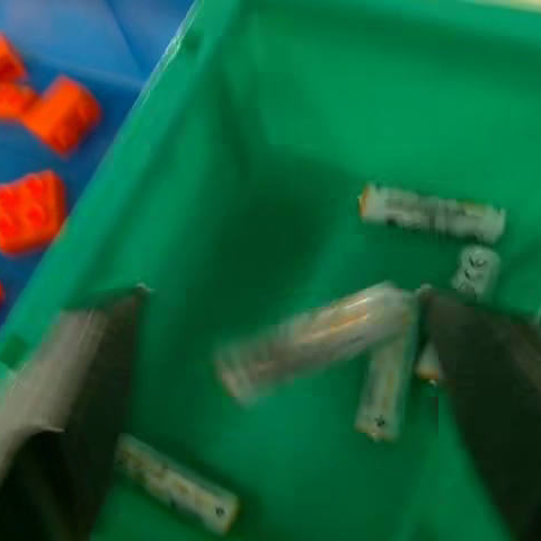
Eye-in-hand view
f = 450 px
Q: I'm about to grab the battery near column 404, row 209. How wide is it? Answer in centimetres. Answer in a sentence.
A: That'd be about 1.4 cm.
